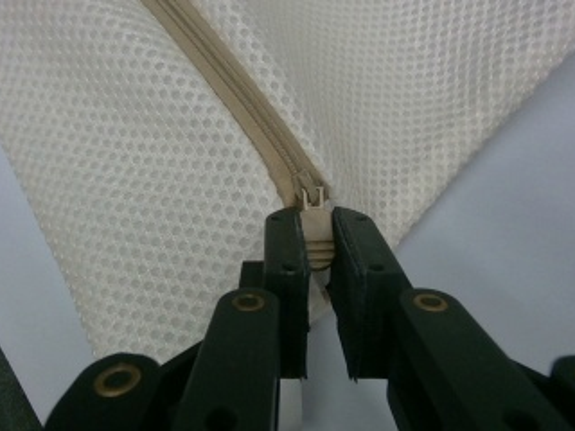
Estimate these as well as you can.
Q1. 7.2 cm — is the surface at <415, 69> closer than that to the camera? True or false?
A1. false

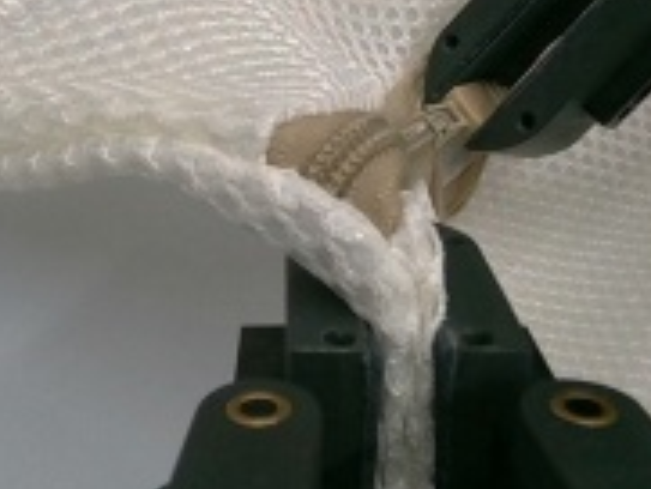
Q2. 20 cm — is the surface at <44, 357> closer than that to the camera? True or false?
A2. true

